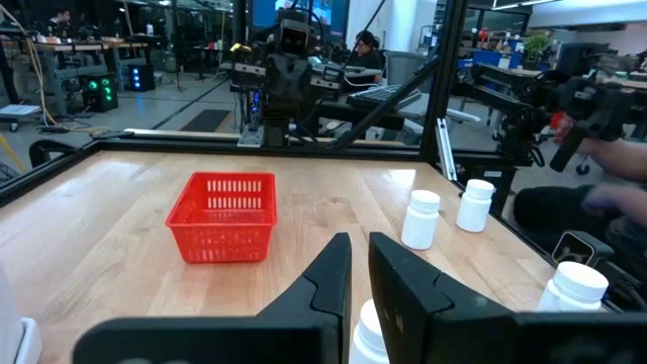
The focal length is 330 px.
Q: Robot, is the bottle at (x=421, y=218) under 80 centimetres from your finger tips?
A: yes
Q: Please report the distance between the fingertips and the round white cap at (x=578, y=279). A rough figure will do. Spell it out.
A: twenty-seven centimetres
